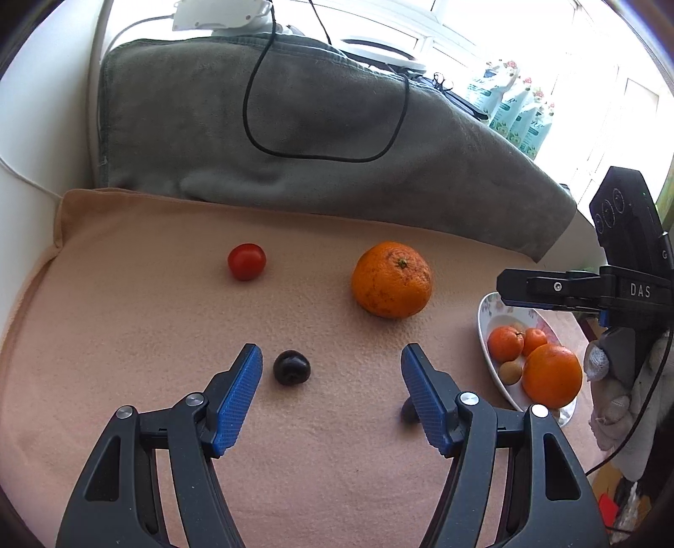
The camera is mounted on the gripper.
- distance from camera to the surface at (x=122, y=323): 0.15 m
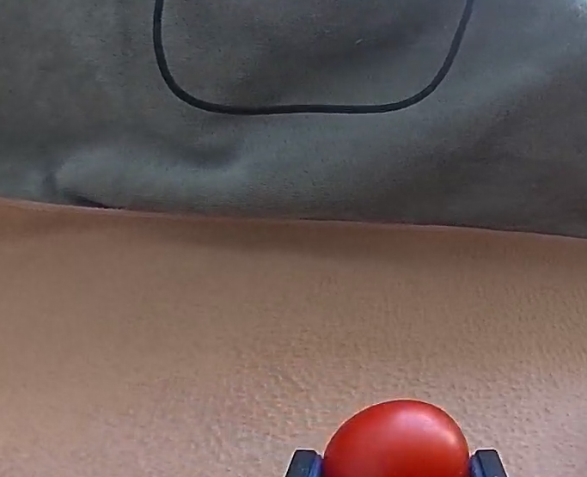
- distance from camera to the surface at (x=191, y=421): 0.20 m
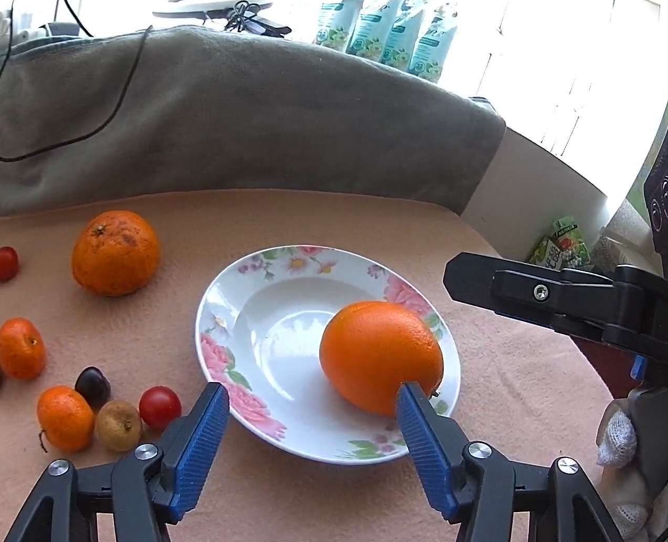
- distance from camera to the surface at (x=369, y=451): 0.14 m
